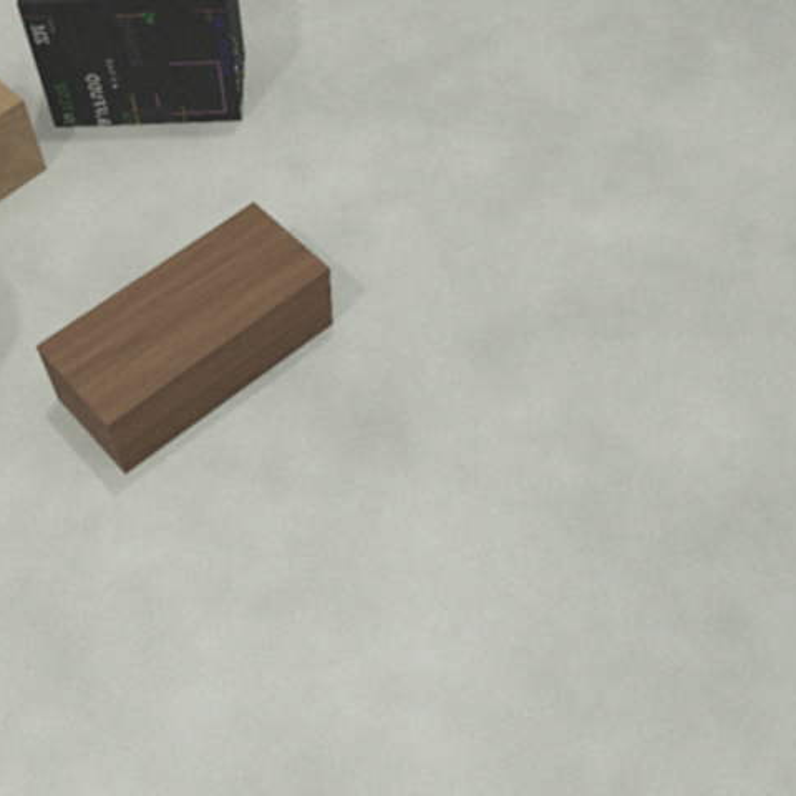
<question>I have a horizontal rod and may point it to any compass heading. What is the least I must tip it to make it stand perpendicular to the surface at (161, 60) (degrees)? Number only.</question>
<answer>0</answer>
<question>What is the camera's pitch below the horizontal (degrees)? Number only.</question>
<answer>57</answer>
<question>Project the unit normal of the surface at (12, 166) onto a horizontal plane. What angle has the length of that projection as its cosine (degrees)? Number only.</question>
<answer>0</answer>
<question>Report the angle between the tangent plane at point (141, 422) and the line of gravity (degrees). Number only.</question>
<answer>0</answer>
